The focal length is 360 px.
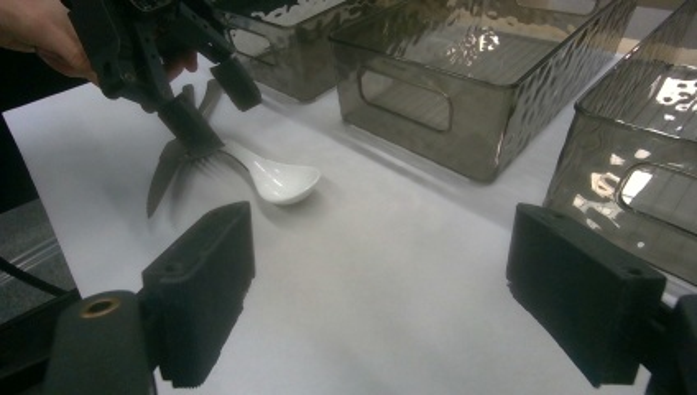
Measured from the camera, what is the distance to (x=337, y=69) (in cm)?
29.1

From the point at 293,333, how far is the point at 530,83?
20.0cm

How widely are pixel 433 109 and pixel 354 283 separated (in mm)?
127

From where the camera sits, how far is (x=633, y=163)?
0.171 metres

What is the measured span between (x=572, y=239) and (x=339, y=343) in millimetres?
136

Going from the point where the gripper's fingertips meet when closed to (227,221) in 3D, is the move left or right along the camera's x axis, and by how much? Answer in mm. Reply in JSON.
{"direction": "left", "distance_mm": 38}

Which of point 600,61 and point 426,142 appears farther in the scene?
point 600,61

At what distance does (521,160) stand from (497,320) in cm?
13.5

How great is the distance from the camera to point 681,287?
0.601 feet

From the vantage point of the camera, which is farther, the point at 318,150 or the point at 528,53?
the point at 528,53

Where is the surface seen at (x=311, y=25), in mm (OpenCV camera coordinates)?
(-33, -154, 319)

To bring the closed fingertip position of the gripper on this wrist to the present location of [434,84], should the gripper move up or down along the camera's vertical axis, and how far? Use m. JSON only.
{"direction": "up", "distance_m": 0.079}

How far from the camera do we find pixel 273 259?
0.226 meters

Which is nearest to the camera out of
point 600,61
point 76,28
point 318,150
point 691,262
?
point 691,262

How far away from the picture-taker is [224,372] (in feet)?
0.587

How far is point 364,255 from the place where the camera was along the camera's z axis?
0.726ft

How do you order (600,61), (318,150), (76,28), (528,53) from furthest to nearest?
1. (528,53)
2. (600,61)
3. (318,150)
4. (76,28)

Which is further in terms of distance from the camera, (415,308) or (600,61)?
(600,61)

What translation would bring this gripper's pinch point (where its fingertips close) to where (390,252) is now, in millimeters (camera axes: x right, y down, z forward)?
(17, 27, 109)

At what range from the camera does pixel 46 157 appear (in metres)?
0.341

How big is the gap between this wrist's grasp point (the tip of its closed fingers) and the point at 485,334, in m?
0.109

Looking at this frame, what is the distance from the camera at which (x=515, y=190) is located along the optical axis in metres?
0.246

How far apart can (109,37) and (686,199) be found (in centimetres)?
30.7

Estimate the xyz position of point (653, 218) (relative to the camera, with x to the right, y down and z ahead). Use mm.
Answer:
(152, 10, 177)

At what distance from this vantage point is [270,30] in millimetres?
325

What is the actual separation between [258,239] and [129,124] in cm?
23.5

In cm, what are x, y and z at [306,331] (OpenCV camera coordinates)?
(-2.2, 7.1, 19.0)
